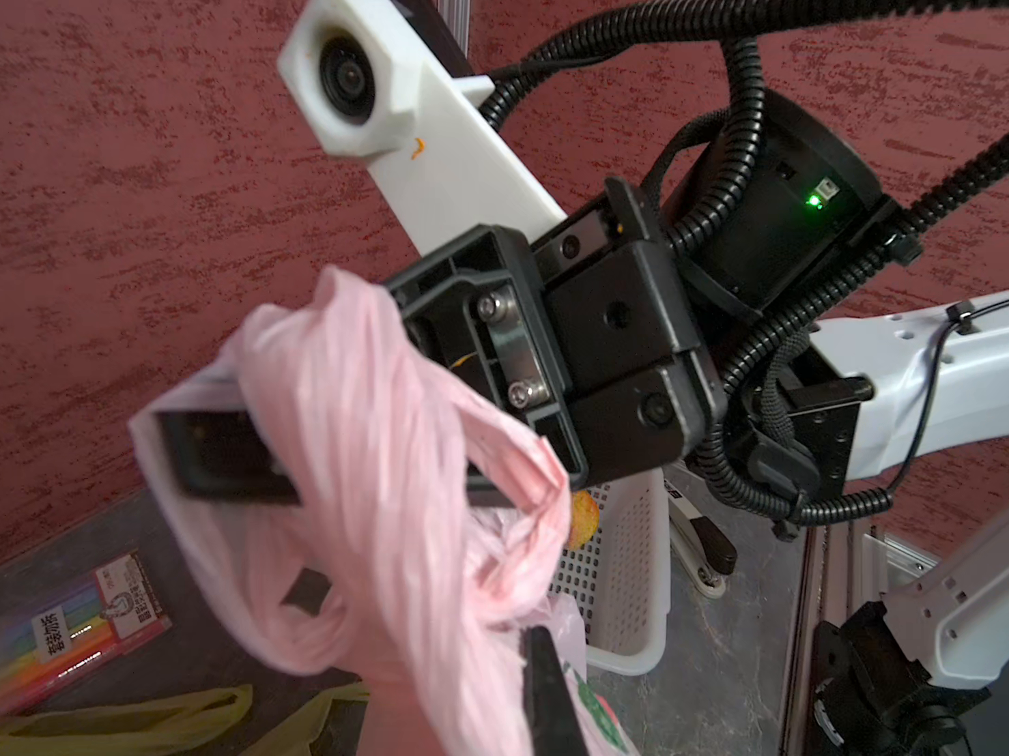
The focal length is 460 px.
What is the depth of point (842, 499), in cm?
18.9
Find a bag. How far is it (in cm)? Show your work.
Position in the image: (379, 460)
Edge pixels: (239, 328), (528, 735)
Apparent span = sqrt((528 - 239)**2 + (735 - 328)**2) = 499 px
Actual span ~ 7.1 cm
Distance from the camera = focal length * actual span / apparent span = 460 * 7.1 / 499 = 6.5 cm
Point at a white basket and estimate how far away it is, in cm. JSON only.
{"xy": [612, 574], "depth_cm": 52.3}
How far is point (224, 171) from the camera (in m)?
0.503
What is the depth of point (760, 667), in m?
0.488
